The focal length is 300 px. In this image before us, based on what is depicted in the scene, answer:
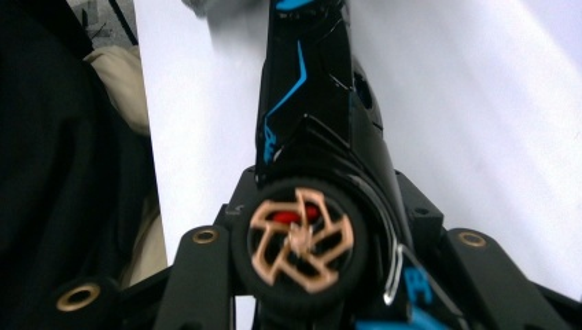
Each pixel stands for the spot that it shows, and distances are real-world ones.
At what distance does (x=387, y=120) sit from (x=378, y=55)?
0.04 meters

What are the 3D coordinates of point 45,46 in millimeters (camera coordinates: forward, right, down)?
(254, -210, -102)

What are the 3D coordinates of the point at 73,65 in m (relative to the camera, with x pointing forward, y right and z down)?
(0.257, -0.189, -0.086)

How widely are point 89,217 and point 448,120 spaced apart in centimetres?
23.9

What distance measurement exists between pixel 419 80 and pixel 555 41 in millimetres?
72

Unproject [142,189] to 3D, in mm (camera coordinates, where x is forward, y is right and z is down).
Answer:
(242, -121, 20)

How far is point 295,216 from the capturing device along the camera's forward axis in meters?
0.07

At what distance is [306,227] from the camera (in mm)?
65

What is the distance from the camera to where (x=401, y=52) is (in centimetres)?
16.0

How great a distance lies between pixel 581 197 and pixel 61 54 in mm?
363

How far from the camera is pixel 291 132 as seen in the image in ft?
0.25

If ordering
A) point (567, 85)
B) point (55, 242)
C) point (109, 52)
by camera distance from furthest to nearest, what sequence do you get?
point (109, 52), point (55, 242), point (567, 85)

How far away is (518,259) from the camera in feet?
0.38

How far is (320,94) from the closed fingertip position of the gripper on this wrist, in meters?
0.04

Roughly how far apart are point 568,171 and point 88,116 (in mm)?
298

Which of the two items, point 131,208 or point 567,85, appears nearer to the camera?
point 567,85

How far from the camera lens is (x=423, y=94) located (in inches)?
5.85

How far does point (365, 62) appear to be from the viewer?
16.0 cm

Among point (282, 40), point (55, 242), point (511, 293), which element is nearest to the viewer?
point (511, 293)

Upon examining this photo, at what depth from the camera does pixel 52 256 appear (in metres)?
0.20

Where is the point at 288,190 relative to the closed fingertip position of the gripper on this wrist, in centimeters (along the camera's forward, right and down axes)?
(-4.3, -0.9, -0.1)

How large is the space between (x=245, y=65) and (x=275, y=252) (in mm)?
130

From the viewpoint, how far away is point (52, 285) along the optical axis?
0.20 meters

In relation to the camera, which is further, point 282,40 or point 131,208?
point 131,208

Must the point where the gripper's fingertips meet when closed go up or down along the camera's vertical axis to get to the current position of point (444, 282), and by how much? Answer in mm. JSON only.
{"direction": "down", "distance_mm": 21}

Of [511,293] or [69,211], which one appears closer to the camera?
[511,293]

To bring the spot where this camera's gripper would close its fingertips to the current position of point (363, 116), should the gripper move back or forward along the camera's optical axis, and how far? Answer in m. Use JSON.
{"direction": "back", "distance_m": 0.032}
